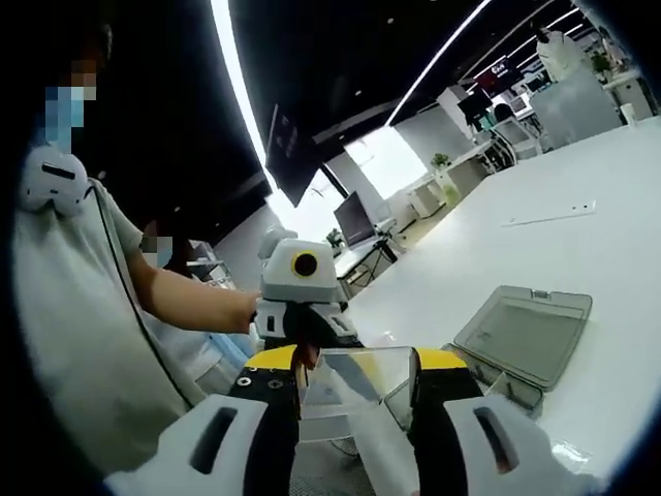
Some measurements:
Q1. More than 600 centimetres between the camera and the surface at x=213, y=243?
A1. No

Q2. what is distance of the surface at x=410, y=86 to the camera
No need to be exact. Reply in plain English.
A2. The surface at x=410, y=86 has a depth from the camera of 356 centimetres.

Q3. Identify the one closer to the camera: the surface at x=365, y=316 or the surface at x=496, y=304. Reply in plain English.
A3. Between the surface at x=365, y=316 and the surface at x=496, y=304, the one more in the foreground is the surface at x=496, y=304.

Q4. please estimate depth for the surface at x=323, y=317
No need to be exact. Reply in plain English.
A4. The scene depth at the surface at x=323, y=317 is 20 centimetres.

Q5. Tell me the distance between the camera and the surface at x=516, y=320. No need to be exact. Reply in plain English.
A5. The depth of the surface at x=516, y=320 is 21 centimetres.

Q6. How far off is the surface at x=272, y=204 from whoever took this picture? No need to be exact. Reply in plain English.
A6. By my estimate, the surface at x=272, y=204 is 425 centimetres from the camera.

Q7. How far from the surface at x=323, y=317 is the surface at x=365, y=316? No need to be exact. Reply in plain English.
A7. The actual distance between the surface at x=365, y=316 and the surface at x=323, y=317 is close to 45 centimetres.

